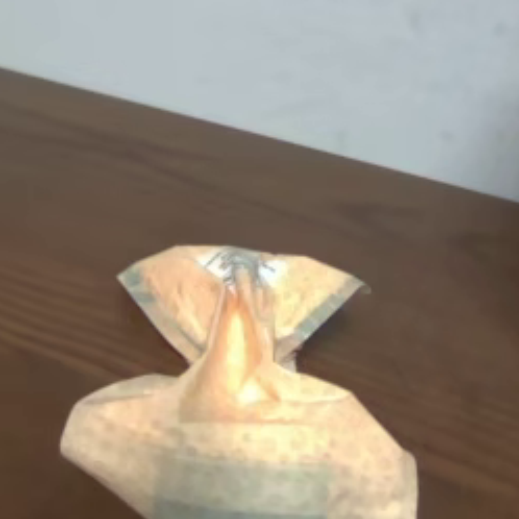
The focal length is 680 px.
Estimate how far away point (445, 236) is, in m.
0.525
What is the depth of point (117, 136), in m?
0.574
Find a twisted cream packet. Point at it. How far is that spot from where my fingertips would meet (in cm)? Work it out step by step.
Where the fingertips would meet: at (258, 476), depth ≈ 9.5 cm
Twisted cream packet: at (240, 451), depth ≈ 26.2 cm
Forward = object depth − fingertip depth = 26.2 − 9.5 = 16.7 cm
Right of the fingertips ≈ -0.8 cm
Down from the fingertips ≈ 4.9 cm
Straight-line distance = √(forward² + right² + down²) = √(16.7² + (-0.8)² + 4.9²) = 17.4 cm
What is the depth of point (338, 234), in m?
0.497
